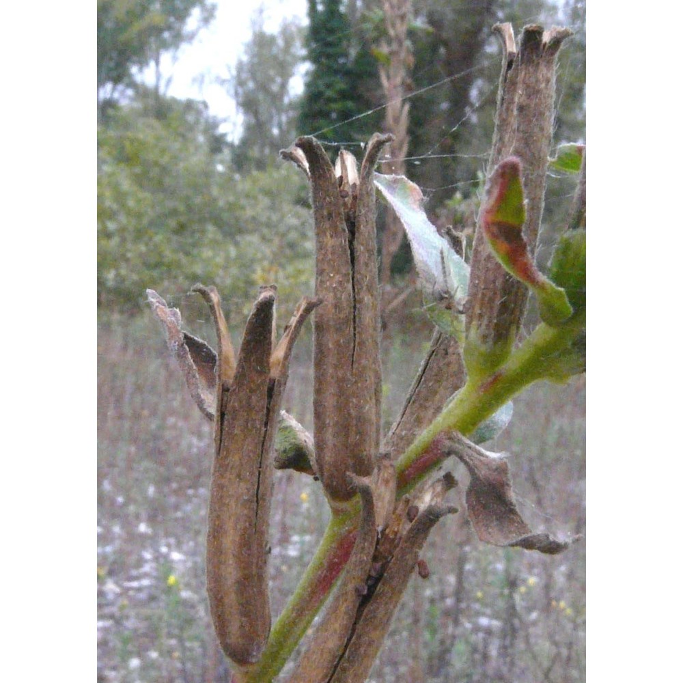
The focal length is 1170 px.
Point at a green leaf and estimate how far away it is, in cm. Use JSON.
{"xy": [515, 242], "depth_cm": 8.4}
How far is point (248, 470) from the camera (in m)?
0.095
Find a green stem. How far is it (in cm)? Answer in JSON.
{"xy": [408, 477], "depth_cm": 9.6}
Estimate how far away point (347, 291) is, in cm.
9.8
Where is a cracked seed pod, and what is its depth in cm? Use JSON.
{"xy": [244, 475], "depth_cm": 9.5}
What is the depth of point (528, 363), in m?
0.091
